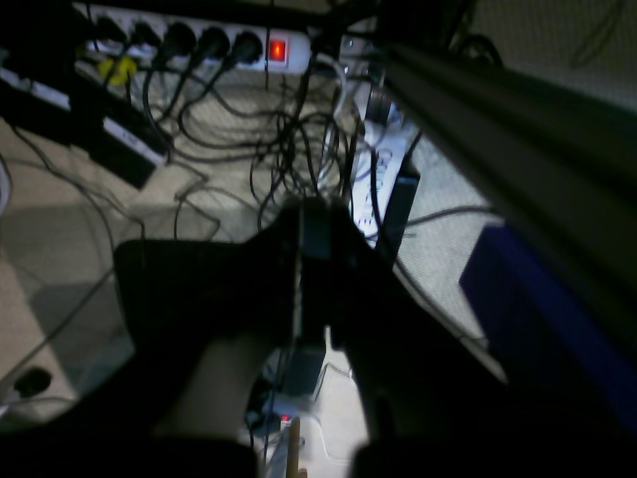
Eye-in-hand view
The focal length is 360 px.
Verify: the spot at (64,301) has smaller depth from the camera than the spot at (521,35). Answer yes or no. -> no
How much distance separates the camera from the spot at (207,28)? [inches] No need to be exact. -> 20 inches
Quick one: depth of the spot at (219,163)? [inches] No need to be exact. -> 29 inches
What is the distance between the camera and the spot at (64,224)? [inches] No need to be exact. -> 32 inches
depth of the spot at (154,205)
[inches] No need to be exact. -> 31 inches
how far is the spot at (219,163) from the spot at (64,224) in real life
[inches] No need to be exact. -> 16 inches
